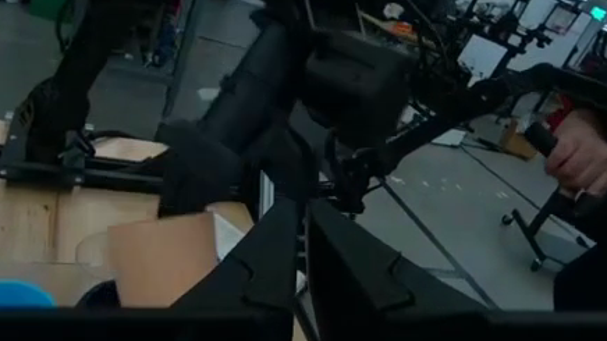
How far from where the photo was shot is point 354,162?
957 millimetres

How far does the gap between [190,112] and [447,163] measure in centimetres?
255.8

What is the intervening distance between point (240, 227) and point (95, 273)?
266mm

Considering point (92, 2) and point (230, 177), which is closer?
point (230, 177)

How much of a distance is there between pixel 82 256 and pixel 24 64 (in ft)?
9.632

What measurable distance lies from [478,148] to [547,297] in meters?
2.568

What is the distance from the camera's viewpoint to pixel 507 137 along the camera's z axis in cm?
521.9

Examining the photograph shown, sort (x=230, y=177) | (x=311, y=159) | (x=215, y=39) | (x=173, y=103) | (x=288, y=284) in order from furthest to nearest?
(x=215, y=39) > (x=173, y=103) > (x=311, y=159) > (x=230, y=177) > (x=288, y=284)

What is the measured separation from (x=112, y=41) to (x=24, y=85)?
2.650 m

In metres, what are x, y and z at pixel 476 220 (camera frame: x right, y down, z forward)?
(1.267, 0.364, 3.456)

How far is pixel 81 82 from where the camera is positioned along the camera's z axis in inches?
23.45

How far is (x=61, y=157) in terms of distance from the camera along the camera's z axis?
2.294 feet

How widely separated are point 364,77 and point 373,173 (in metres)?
0.635

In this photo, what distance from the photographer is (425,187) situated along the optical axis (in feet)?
11.992

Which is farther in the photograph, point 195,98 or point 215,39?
point 215,39

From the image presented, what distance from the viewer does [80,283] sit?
563 millimetres

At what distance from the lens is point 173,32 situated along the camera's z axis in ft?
11.095

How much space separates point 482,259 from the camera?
296.5 centimetres

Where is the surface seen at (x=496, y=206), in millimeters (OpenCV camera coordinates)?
(1577, 292, 3867)

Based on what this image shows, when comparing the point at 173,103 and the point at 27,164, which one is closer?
the point at 27,164

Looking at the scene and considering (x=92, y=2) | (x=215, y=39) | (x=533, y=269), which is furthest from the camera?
(x=215, y=39)

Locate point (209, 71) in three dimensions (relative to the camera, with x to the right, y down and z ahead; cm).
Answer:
(-83.3, -87.4, 388.8)

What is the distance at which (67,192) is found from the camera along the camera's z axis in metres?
0.702
